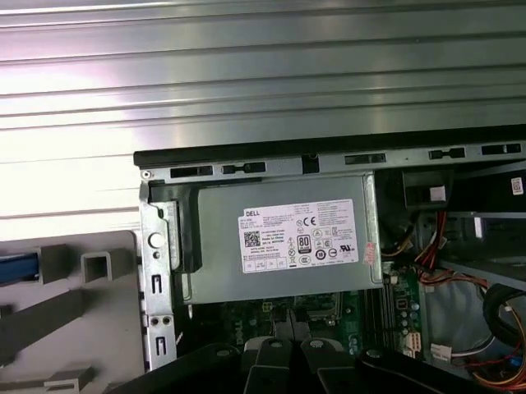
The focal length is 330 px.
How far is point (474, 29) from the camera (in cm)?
38.8
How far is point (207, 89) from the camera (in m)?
0.379
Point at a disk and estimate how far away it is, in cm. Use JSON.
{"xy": [16, 268], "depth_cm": 29.8}
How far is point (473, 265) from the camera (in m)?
0.297
